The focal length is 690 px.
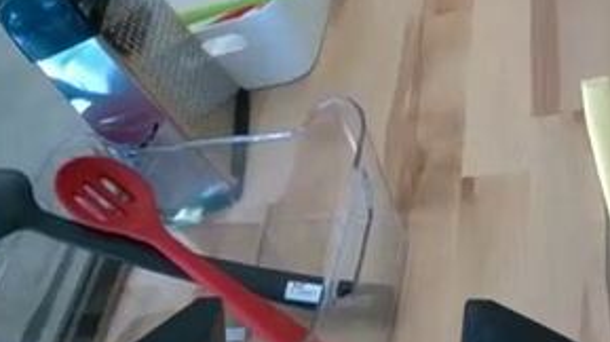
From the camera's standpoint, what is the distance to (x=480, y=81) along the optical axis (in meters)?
0.504

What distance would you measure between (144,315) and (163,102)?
15.8 cm

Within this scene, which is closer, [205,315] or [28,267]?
[205,315]

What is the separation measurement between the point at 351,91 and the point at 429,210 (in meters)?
0.147

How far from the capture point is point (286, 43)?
57.1cm

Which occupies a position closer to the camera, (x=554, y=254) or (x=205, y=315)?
(x=205, y=315)

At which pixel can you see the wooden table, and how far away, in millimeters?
(488,138), 466 millimeters

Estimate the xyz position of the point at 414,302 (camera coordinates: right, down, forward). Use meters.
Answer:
(0.066, 0.080, 0.411)

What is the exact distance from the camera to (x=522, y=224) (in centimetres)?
41.4

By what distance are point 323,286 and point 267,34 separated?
0.240m

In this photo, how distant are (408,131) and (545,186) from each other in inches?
4.47

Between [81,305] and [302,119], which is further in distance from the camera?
[302,119]

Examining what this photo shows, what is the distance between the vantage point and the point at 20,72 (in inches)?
110.66

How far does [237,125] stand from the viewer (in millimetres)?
584

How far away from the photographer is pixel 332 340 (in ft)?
1.360

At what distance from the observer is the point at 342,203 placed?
0.486 meters

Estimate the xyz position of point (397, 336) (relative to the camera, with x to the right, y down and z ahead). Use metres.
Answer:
(0.054, 0.098, 0.402)

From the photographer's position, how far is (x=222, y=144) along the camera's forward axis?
53.0 centimetres
